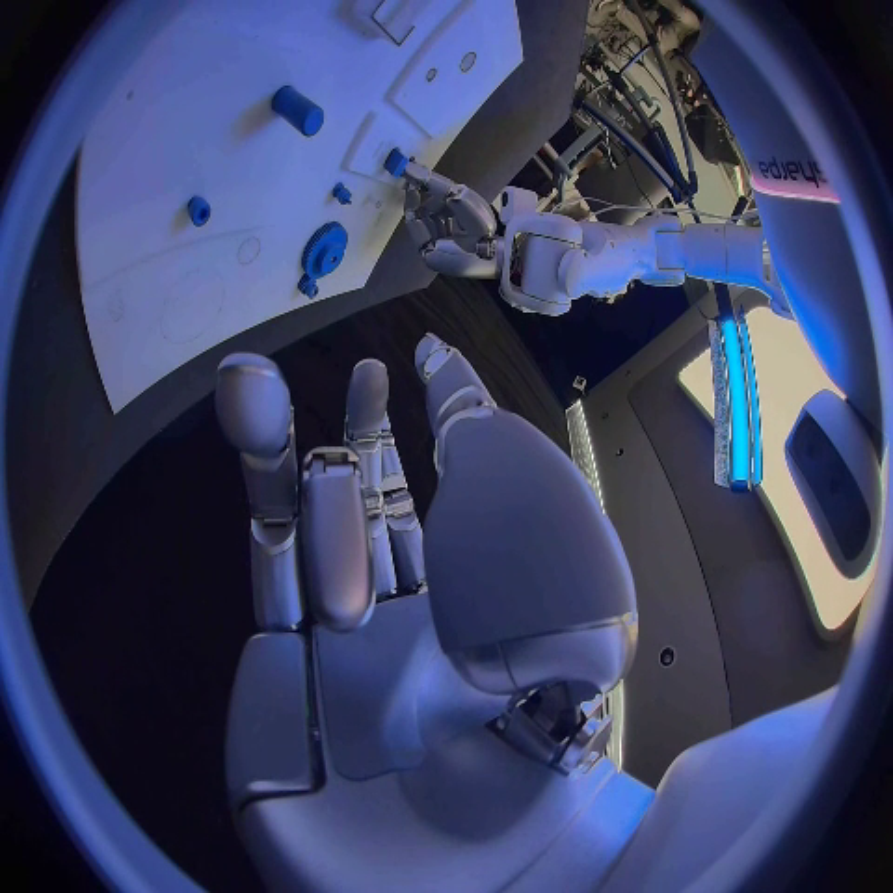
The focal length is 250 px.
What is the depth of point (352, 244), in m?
0.288
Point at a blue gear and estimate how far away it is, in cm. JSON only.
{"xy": [326, 246], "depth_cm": 22.8}
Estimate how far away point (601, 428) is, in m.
2.260
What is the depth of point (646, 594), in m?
1.159
